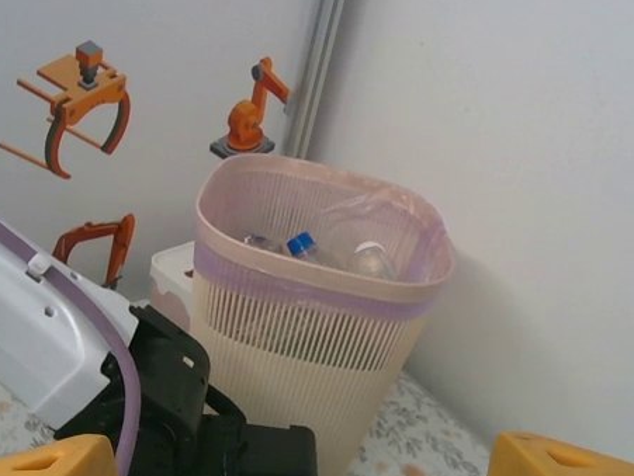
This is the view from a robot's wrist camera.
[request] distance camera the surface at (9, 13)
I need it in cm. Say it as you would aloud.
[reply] sixty-three centimetres
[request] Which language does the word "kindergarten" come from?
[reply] German
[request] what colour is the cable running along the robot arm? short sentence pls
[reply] The cable is purple.
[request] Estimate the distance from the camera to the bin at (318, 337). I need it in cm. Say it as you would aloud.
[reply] fifty centimetres
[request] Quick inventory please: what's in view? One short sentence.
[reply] A slatted waste bin with a liner and some bottles in it, a white and black robot arm with a cable, a pale box behind the bin, orange machine pictures on the wall and yellow-orange gripper tips.
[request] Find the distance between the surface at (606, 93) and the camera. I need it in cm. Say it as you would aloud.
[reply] sixty-four centimetres
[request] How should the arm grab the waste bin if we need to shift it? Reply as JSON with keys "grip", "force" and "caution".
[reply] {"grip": "pinch the rim wall from above", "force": "gentle to moderate", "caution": "keep it upright and avoid snagging the liner"}
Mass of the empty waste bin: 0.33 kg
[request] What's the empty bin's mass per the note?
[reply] 0.33 kg
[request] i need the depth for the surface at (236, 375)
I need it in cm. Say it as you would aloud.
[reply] fifty-three centimetres
